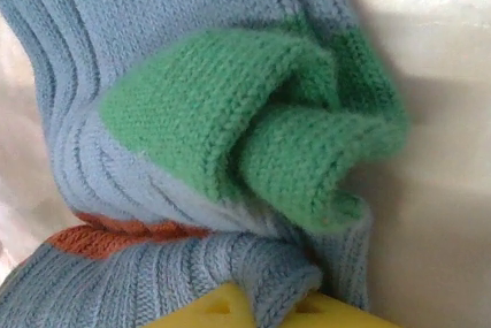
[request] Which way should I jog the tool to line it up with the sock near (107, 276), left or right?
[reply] Left
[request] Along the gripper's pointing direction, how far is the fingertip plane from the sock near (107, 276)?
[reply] 0.012 m
